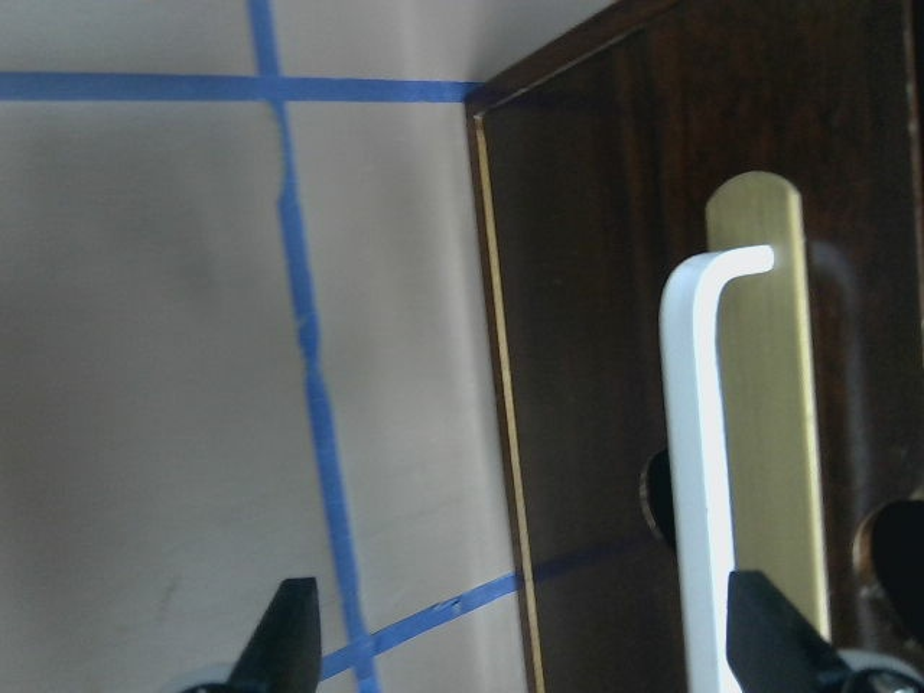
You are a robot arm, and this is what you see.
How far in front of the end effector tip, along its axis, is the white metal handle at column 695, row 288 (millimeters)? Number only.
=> 23
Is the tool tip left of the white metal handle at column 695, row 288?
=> Yep.
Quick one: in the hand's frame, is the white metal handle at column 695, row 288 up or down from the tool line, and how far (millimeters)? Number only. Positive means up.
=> 71
